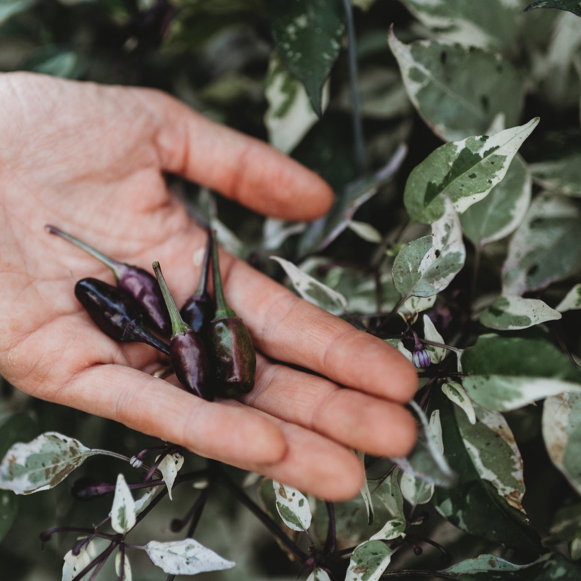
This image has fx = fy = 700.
What is the direct line distance between the leaf with white speckles at (458,86) and the pepper stem at (218,284)?
around 111 millimetres
Find the depth of the green leaf at (477,493).
around 216 millimetres
Can you tell me which is farther away, the leaf with white speckles at (458,86) or the pointed leaf at (462,172)?
the leaf with white speckles
What's the distance from my viewpoint to the pepper stem at (218,284)?
around 231 millimetres
Camera distance of pixel (307,400)?
around 207 millimetres
farther from camera: pixel (185,158) than pixel (435,192)?
yes
The glossy pepper at (229,344) is how far from the camera?
around 212 millimetres
